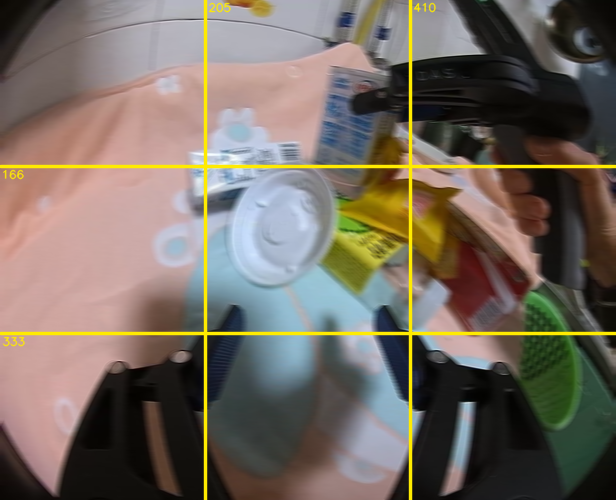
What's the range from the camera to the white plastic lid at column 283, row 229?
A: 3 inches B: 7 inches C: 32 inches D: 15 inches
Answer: B
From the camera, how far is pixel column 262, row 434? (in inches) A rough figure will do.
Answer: 4 inches
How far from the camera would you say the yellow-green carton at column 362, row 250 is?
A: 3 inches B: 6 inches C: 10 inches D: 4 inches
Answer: B
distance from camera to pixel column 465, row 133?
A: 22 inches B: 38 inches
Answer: A
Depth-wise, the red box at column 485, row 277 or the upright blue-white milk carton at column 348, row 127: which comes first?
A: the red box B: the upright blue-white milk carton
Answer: A
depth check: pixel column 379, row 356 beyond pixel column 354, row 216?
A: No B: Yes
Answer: A
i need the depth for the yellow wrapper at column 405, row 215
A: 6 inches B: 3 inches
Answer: A
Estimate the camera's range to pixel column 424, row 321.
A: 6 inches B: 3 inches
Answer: A
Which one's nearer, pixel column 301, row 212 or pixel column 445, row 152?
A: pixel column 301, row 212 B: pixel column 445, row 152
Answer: A
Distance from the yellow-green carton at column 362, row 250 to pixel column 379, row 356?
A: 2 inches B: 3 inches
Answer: B
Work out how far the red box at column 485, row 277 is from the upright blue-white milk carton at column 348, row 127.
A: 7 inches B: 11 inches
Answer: A
